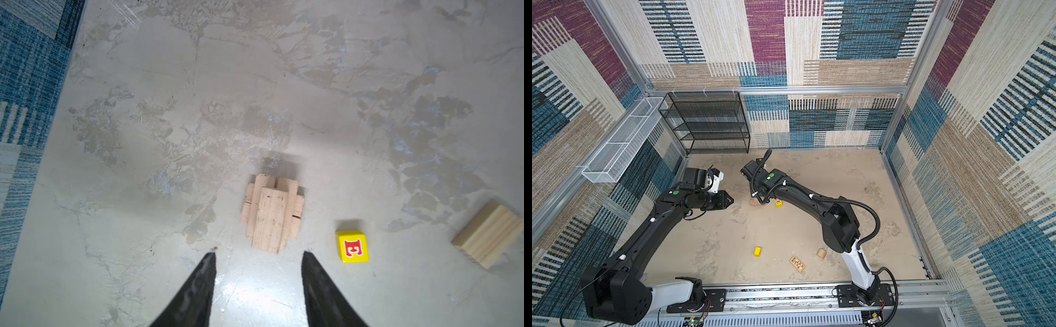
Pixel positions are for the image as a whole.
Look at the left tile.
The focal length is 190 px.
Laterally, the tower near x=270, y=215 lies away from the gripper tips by 13 mm to the right.
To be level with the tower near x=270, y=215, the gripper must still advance 87 mm.
